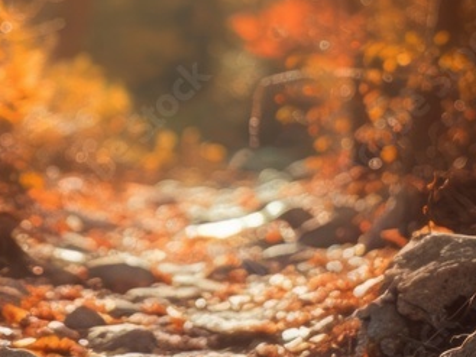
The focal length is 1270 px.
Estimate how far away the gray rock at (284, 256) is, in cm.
965.6
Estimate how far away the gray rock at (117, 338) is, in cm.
677.0
